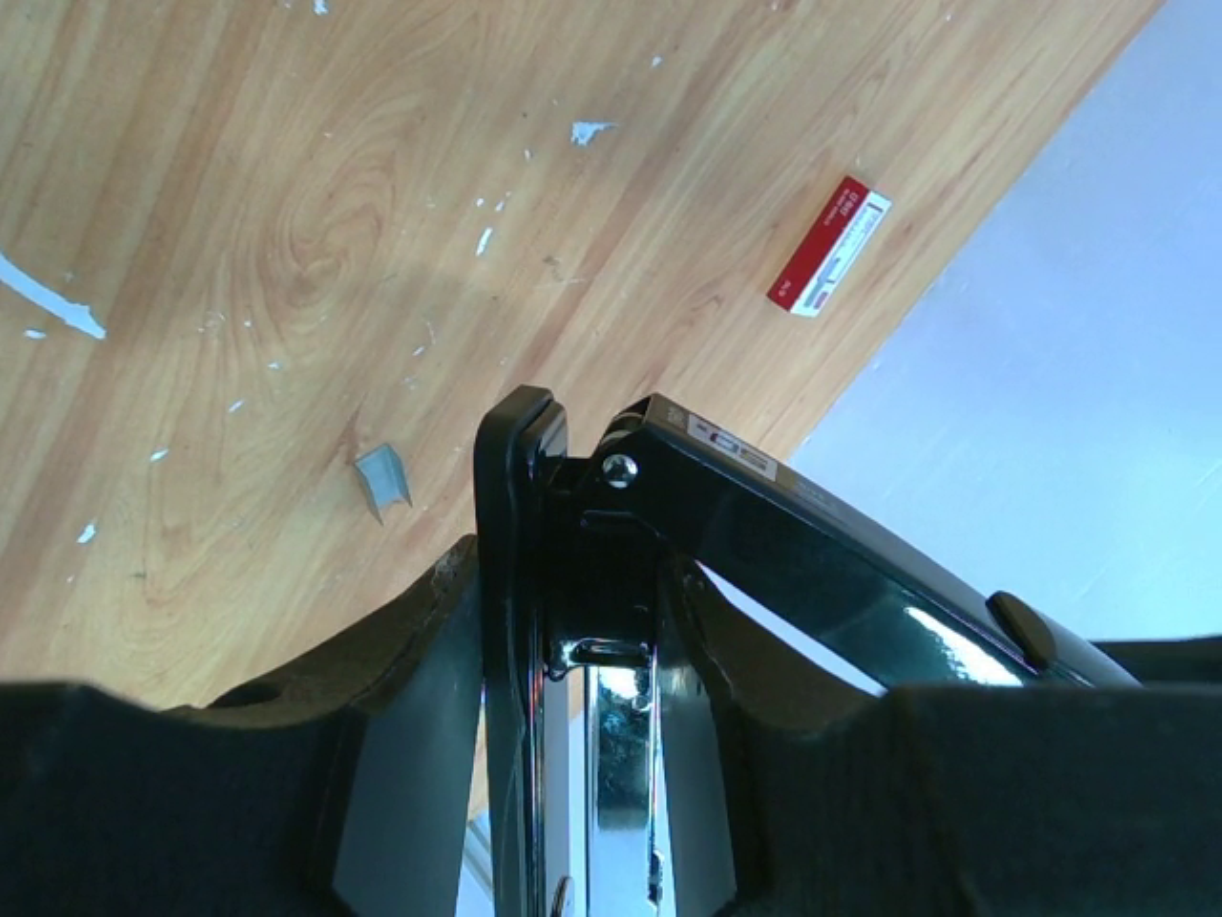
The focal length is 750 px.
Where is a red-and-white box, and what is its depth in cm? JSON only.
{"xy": [854, 211], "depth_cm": 35.0}
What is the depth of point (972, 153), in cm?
45.7
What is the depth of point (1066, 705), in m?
0.033
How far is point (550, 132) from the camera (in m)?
0.200
